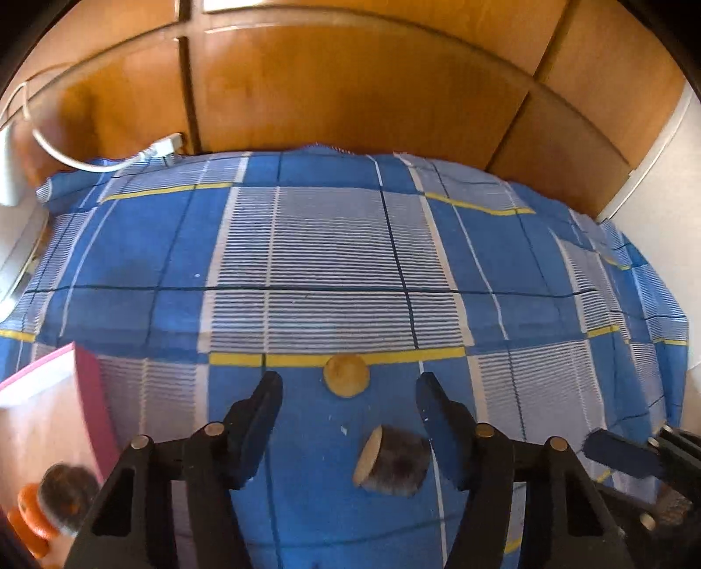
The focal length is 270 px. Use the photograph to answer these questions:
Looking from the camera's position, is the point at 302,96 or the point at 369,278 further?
the point at 302,96

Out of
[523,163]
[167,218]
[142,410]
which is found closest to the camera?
[142,410]

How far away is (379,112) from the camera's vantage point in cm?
24.3

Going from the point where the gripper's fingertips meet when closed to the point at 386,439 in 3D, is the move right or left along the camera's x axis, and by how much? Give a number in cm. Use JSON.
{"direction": "right", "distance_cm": 1.8}

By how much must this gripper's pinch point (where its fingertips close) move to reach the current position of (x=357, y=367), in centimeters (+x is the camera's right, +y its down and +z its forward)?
(0.5, -0.2, 0.9)

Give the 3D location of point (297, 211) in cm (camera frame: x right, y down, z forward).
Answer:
(-4.1, -7.6, 20.6)

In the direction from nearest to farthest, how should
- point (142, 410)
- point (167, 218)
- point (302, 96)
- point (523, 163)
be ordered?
point (142, 410), point (167, 218), point (302, 96), point (523, 163)

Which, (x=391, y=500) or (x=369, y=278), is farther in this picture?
(x=369, y=278)

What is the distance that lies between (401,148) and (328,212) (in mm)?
163

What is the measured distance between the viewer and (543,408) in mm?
162

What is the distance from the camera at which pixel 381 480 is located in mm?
104

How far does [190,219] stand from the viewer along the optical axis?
0.18 meters

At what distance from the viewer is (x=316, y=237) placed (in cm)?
19.6

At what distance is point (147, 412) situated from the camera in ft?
0.38

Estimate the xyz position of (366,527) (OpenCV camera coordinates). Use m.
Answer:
(0.010, 0.123, 0.112)

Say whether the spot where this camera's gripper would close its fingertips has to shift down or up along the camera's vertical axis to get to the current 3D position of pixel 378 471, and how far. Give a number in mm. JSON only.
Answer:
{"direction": "down", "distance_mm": 40}

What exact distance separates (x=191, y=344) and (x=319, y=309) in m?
0.08

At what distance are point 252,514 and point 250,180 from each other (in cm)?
25.5

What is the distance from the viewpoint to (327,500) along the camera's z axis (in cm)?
11.7

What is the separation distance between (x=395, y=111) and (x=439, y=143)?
0.07 meters

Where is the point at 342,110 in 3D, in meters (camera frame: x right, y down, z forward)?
(-0.006, -0.212, 0.237)

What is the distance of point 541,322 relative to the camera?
0.20 m

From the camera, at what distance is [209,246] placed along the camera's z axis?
6.96 inches

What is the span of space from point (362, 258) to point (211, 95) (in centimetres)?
24.1

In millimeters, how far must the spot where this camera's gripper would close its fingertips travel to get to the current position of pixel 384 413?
38

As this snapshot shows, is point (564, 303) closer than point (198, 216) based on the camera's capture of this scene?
No

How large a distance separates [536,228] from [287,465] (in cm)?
33.1
